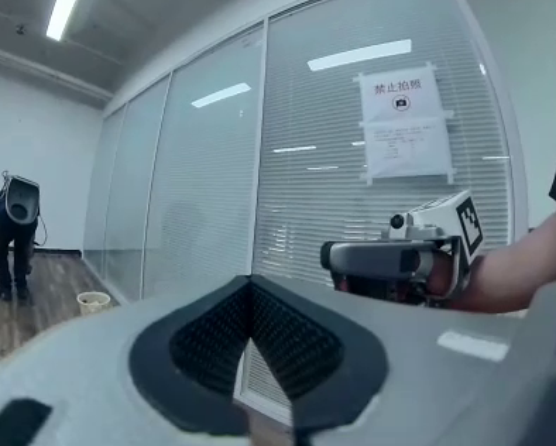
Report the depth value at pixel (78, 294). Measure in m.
1.69 m
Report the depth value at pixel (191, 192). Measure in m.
1.35 m
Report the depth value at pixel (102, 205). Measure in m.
2.25 m
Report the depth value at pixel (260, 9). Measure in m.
1.09 m
